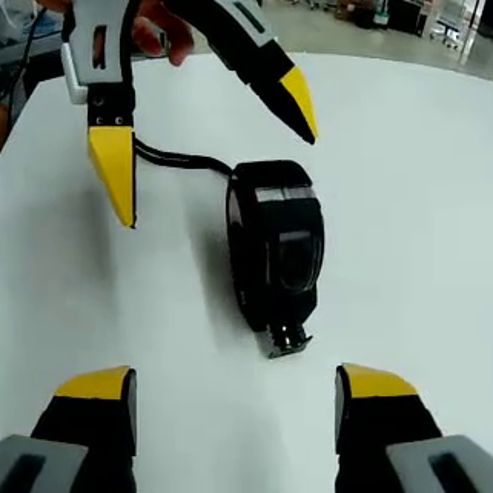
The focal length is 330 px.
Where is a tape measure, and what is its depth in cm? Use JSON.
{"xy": [274, 217], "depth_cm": 16.5}
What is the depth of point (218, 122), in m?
0.365
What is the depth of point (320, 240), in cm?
16.7
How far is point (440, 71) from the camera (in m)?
0.626
